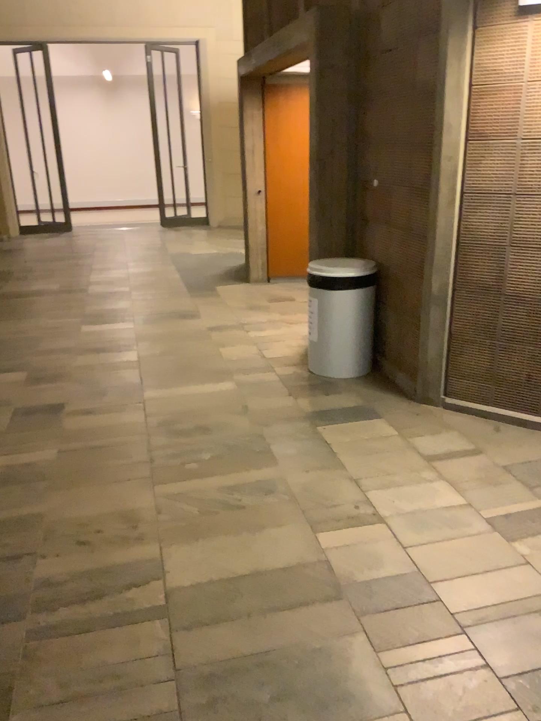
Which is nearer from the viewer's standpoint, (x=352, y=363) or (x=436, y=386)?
(x=436, y=386)

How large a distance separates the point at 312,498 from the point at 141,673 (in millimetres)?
1080

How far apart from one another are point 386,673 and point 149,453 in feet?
5.47

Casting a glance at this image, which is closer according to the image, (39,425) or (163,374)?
(39,425)

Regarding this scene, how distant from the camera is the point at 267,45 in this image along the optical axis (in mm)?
4941

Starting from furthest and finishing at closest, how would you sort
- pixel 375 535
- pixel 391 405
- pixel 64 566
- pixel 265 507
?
pixel 391 405 > pixel 265 507 > pixel 375 535 > pixel 64 566

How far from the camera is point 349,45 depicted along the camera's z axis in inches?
153

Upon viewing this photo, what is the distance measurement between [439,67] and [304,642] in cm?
270

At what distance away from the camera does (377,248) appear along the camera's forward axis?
402 cm

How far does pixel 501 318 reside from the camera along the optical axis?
315 centimetres

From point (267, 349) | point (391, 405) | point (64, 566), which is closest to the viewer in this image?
point (64, 566)

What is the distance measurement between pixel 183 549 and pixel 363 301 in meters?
2.12

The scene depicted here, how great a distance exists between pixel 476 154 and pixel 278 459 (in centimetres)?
180

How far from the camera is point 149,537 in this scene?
2.39 meters

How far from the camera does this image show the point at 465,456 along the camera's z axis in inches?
116

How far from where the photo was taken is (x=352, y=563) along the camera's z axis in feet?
7.30

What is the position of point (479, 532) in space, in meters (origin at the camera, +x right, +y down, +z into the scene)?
(0.83, 0.71, 2.38)

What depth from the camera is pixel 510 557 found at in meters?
2.23

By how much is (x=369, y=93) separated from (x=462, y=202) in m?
1.25

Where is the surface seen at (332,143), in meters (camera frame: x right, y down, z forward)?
(0.42, -1.39, 4.01)

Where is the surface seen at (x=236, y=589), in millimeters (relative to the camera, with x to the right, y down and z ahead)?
(-114, 825, 2104)

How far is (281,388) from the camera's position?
3822 millimetres
